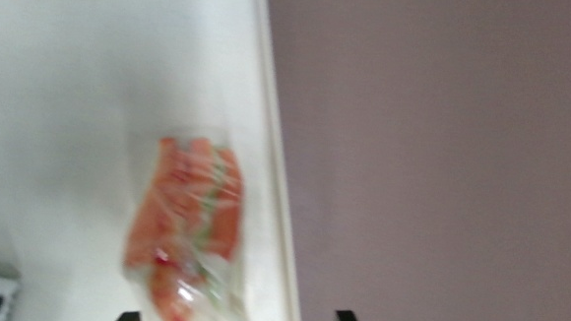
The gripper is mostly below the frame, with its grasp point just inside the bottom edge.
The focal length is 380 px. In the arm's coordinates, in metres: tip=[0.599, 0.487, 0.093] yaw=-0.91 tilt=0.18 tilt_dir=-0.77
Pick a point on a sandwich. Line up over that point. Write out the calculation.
Sandwich: pixel (187, 247)
Spot straight below the gripper: (228, 269)
Error right in the image: about -0.023 m
Error up in the image: about 0.016 m
Image right, in the arm's axes = (cos(yaw), sin(yaw)) = (cos(-0.91), sin(-0.91)) = (0.614, -0.790)
Image up, in the arm's axes = (-sin(yaw), cos(yaw)) = (0.790, 0.614)
Move = error right * image right + error up * image up = -0.023 * (0.614, -0.790) + 0.016 * (0.790, 0.614) = (-0.001, 0.028) m
Goal = tip + move = (0.599, 0.487) + (-0.001, 0.028) = (0.598, 0.515) m
Length of the move = sqrt((-0.001)^2 + 0.028^2) = 0.028 m
Already lined up (within 0.02 m)? 0.028 >= 0.02, so no
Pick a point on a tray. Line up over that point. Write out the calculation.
Tray: pixel (64, 99)
Spot straight below the gripper: (228, 269)
Error right in the image: about -0.092 m
Error up in the image: about 0.101 m
Image right, in the arm's axes = (cos(yaw), sin(yaw)) = (cos(-0.91), sin(-0.91)) = (0.614, -0.790)
Image up, in the arm's axes = (-sin(yaw), cos(yaw)) = (0.790, 0.614)
Move = error right * image right + error up * image up = -0.092 * (0.614, -0.790) + 0.101 * (0.790, 0.614) = (0.023, 0.135) m
Goal = tip + move = (0.599, 0.487) + (0.023, 0.135) = (0.622, 0.622) m
Length of the move = sqrt(0.023^2 + 0.135^2) = 0.137 m
Already lined up (within 0.02 m)? 0.137 >= 0.02, so no
